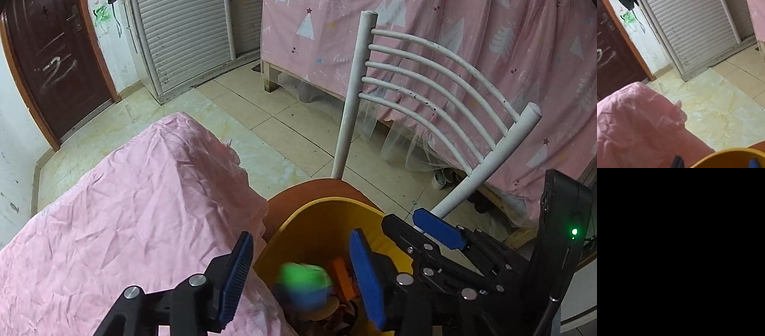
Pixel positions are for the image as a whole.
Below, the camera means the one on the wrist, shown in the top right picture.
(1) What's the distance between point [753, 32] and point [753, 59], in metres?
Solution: Estimated: 0.498 m.
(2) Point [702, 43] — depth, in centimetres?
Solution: Point [702, 43] sits about 191.2 cm away.
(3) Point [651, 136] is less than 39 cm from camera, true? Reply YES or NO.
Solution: YES
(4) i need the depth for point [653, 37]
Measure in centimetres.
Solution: I'd estimate 235.5 cm.
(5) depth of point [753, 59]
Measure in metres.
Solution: It's roughly 1.733 m from the lens.
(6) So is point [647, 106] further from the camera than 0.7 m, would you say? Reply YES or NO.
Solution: NO
